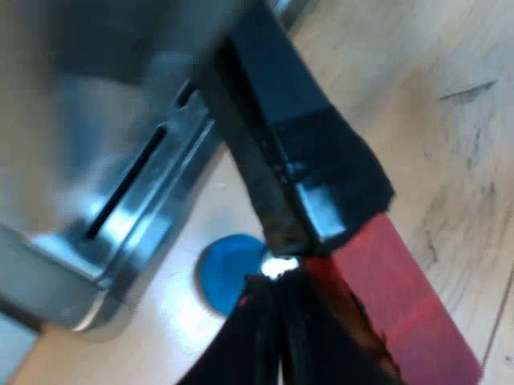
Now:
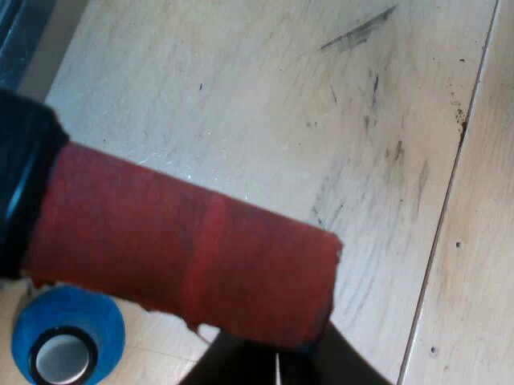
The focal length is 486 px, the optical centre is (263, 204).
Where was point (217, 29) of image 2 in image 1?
[368, 69]
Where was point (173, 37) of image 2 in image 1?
[337, 69]
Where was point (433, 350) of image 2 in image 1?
[507, 359]
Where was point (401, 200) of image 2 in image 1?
[491, 230]
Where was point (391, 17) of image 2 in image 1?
[492, 88]
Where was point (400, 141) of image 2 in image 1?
[493, 182]
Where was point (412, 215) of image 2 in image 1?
[498, 243]
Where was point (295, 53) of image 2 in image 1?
[422, 98]
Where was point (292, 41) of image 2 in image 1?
[420, 89]
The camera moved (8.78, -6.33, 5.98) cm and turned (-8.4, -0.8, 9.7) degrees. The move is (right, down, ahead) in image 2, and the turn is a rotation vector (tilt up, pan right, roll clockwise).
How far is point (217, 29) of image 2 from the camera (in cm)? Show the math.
Match in image 1: (368, 69)
Lens distortion: small
With the camera's turn undone = (368, 69) rotated by (8.4, 0.8, -9.7) degrees = (349, -30)
Disparity in x = 349 - 217 = 132 px
Pixels from centre = 349 - 263 = 86 px
Depth = (focal length · move right - pixels from centre · move ahead) / disparity = (486 · 8.78 - 86 · 5.98) / 132 = (4267.08 - 514.28) / 132 = 3752.8 / 132 = 28.4 cm
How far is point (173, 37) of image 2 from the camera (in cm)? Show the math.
Match in image 1: (337, 69)
Lens distortion: small
With the camera's turn undone = (337, 69) rotated by (8.4, 0.8, -9.7) degrees = (317, -24)
Disparity in x = 317 - 173 = 144 px
Pixels from centre = 317 - 263 = 54 px
Depth = (focal length · move right - pixels from centre · move ahead) / disparity = (486 · 8.78 - 54 · 5.98) / 144 = (4267.08 - 322.92) / 144 = 3944.16 / 144 = 27.4 cm
